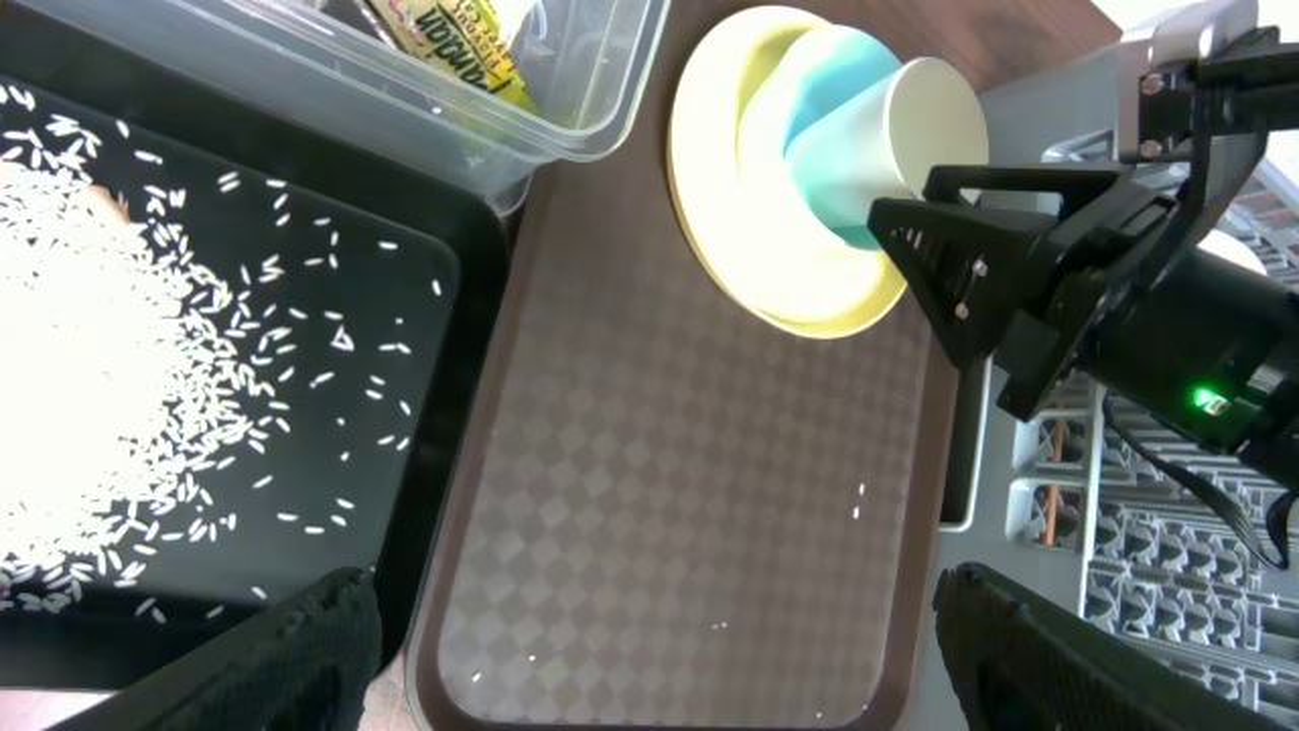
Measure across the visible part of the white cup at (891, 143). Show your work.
Real span ~ 9.3 cm
Edge pixels: (802, 192), (974, 98)
Span in pixels = sqrt((974 - 802)**2 + (192 - 98)**2) = 196 px
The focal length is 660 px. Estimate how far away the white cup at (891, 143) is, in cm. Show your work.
Depth = focal length * real span / span in pixels = 660 * 9.3 / 196 = 31.3 cm
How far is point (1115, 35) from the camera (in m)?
0.590
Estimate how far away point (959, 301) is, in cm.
26.2
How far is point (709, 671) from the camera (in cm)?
34.0
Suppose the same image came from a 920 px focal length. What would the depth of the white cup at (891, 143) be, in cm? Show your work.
Depth = focal length * real span / span in pixels = 920 * 9.3 / 196 = 43.7 cm
